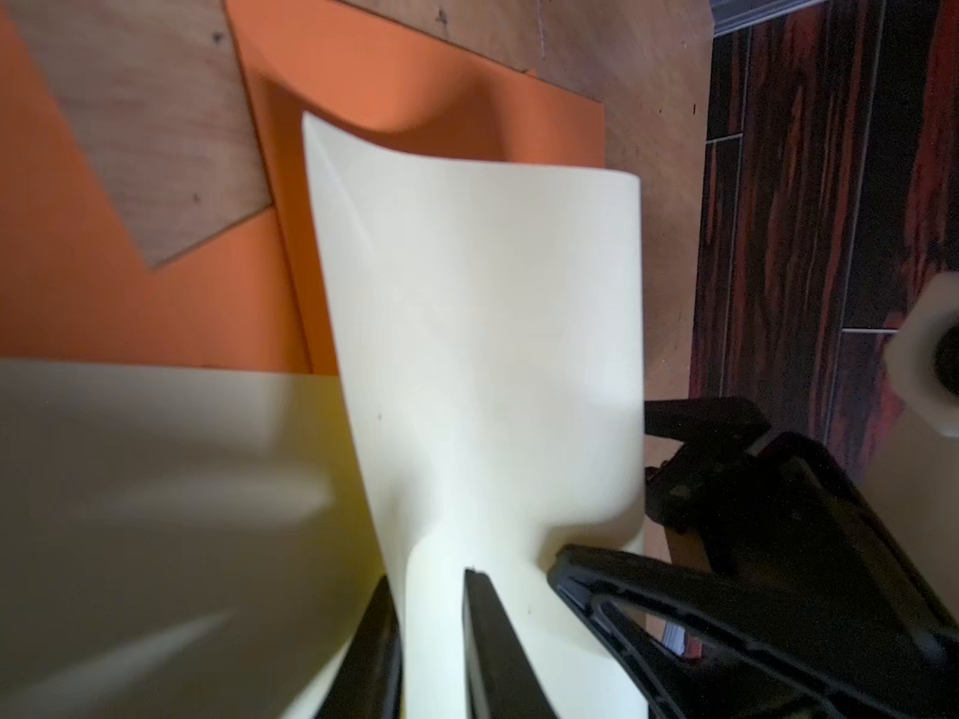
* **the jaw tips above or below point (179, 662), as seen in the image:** Above
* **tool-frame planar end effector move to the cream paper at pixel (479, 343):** Right by 1.3 centimeters; up by 4.7 centimeters
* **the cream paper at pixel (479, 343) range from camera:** 10.2 centimeters
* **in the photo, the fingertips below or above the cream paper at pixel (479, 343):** Below
